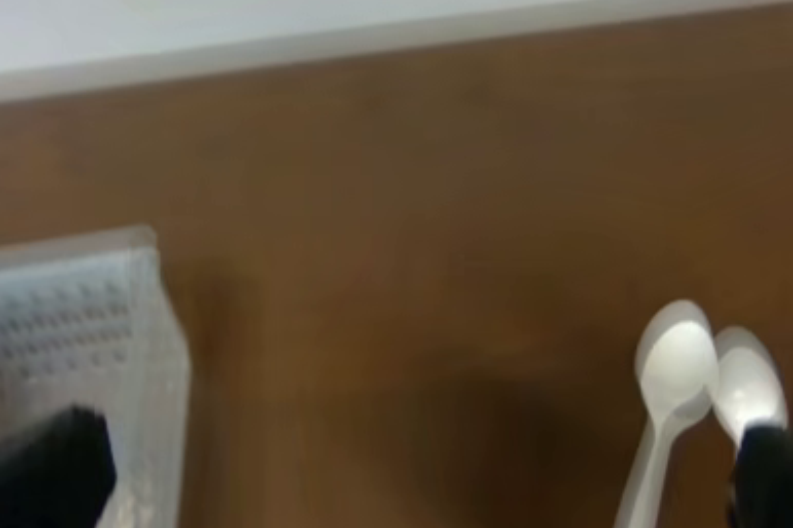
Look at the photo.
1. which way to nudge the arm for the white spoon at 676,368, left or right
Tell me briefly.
right
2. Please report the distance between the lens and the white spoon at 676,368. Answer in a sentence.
It's roughly 352 mm from the lens.
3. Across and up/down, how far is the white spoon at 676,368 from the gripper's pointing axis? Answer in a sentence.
Go 136 mm right and 145 mm down.
